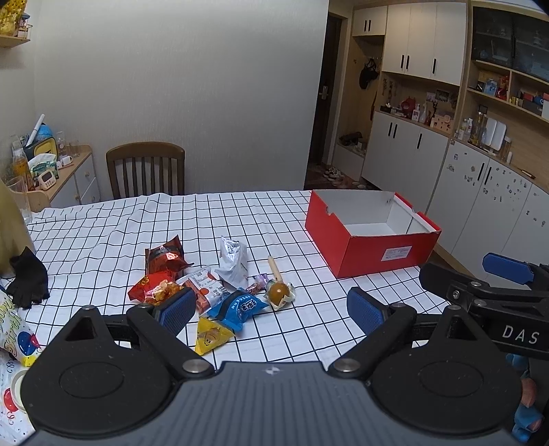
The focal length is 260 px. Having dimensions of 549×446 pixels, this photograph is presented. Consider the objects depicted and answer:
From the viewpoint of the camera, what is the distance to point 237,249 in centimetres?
47.5

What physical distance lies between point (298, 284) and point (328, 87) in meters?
2.887

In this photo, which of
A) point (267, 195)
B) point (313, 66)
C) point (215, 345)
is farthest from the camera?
point (313, 66)

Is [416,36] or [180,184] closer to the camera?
[180,184]

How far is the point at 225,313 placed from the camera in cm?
35.4

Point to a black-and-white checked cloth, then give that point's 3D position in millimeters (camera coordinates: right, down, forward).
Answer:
(240, 212), at (-78, -41, 644)

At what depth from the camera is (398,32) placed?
62.97 inches

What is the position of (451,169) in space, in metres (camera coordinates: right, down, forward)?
(1.344, -0.443, 1.535)

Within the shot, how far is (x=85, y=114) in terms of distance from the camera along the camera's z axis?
88.2cm

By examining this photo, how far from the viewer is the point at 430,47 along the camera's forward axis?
4.501ft

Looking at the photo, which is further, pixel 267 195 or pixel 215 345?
pixel 267 195

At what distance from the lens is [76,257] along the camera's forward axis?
0.426 meters

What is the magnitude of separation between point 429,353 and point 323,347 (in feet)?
1.046

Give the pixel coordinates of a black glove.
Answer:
(29,278)

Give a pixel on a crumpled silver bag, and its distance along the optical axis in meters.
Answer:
(233, 262), 0.442 meters

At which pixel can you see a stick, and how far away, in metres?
(278, 290), 0.403 metres

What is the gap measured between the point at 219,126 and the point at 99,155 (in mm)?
625

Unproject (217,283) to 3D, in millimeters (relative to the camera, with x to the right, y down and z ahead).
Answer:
(-87, 88, 398)

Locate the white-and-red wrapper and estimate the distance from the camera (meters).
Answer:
[206, 290], 0.384 meters

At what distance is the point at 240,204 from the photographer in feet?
2.236

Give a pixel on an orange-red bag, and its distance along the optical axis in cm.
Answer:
(153, 288), 33.5 cm

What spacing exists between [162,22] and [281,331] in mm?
1265

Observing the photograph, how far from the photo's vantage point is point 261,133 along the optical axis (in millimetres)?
1276
